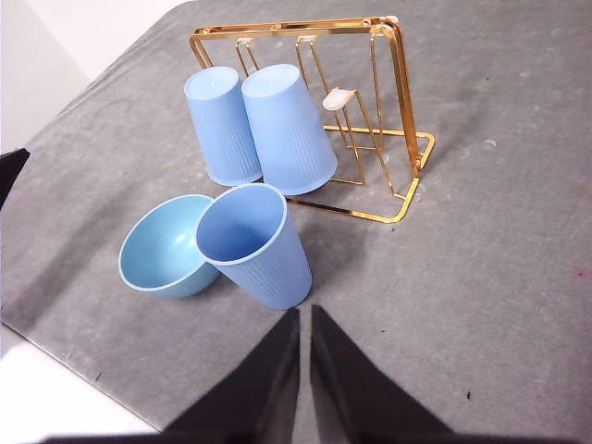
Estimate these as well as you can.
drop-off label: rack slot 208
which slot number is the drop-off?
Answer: The drop-off is rack slot 208.
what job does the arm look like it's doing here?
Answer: It looks like it's moving cups between the table and a wire rack.
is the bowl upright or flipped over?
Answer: The bowl is upright, with its open side facing up.
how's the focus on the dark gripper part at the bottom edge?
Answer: Blurry, out of focus
The bowl seen at (166, 244) — depth, in meters? No need to be exact. Just the number.
Answer: 0.47
Does the surface at (273, 301) fall at a range of less than 0.94 metres from the camera? Yes or no?
Answer: Yes
how far away is the spot seen at (406, 176) from the camera in this shot
(Unit: meters) No need to be exact. Just the number.
Answer: 0.45
